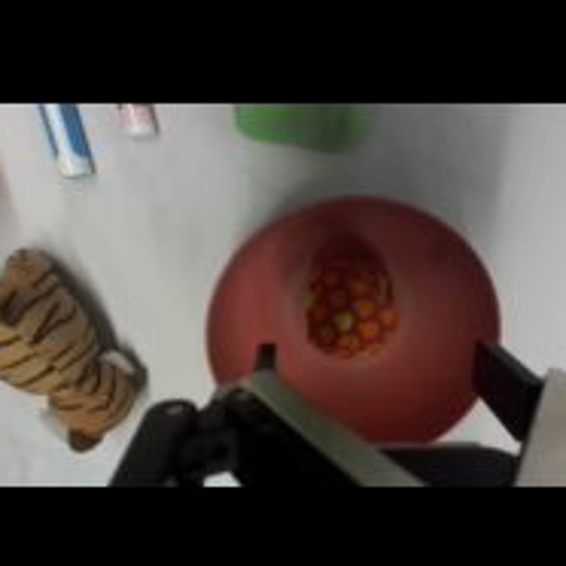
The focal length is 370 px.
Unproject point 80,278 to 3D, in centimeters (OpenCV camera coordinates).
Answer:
(-14.7, -0.3, 27.7)

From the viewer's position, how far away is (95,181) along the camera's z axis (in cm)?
25.8

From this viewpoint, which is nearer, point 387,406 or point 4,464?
point 387,406

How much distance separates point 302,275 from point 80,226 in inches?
6.26

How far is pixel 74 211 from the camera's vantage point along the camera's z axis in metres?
0.265

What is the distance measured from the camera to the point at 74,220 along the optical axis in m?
0.266

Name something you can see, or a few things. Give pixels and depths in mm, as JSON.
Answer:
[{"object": "wide salmon-pink round bowl", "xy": [448, 281], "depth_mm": 226}]

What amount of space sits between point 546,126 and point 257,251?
19.8 cm

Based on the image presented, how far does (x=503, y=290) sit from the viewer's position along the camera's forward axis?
0.840ft

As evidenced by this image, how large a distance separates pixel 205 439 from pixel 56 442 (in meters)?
0.295

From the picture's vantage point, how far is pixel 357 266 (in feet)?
0.764

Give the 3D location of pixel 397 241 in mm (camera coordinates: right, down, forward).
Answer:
(74, -27, 237)

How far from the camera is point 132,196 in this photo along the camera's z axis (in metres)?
0.259

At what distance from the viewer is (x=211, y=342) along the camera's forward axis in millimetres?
222

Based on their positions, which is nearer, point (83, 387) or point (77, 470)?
point (83, 387)

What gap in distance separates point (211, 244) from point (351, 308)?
0.110m

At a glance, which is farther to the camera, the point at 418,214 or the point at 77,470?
the point at 77,470

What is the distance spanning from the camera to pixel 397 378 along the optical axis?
0.862 feet
